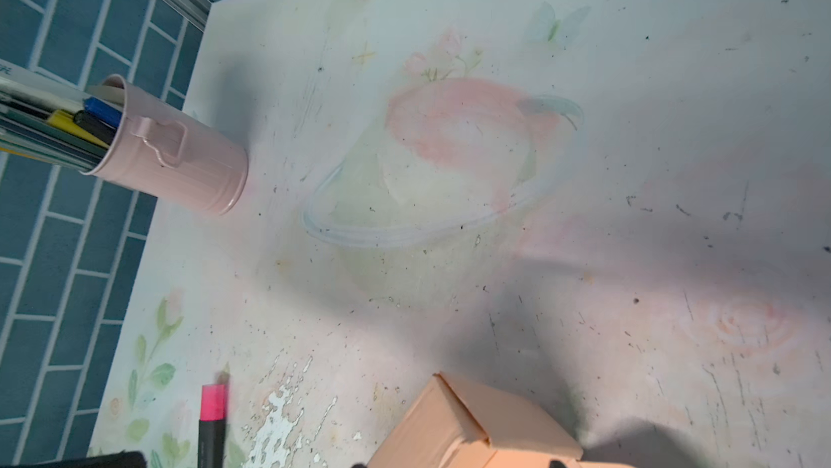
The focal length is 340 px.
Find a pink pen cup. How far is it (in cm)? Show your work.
Position in the image: (170, 157)
Opposite edges: (153, 194), (181, 111)
Apparent size = √((181 − 153)² + (194 − 111)²) = 88 px
True size ≈ 8.6 cm
Distance = focal length × true size / apparent size = 340 × 8.6 / 88 = 33.2 cm
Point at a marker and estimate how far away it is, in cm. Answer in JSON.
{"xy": [214, 392], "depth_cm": 35.5}
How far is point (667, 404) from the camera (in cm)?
20.4
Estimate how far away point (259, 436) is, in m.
0.335
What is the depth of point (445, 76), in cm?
31.5
